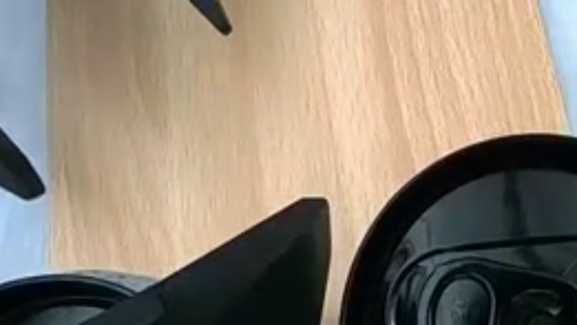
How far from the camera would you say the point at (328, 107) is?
27.3 cm

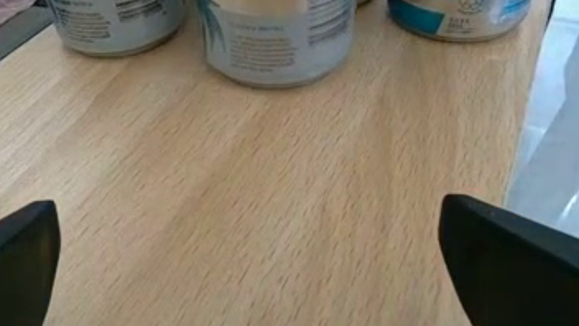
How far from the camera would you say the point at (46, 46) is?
21.2 cm

